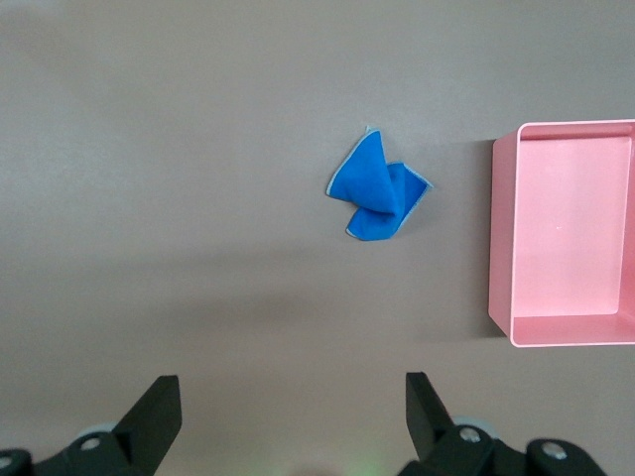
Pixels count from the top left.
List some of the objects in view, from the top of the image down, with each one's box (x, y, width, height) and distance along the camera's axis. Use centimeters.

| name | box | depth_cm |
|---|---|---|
| pink plastic bin | [489, 120, 146, 227] | 64.0 |
| blue cloth | [326, 130, 106, 111] | 55.7 |

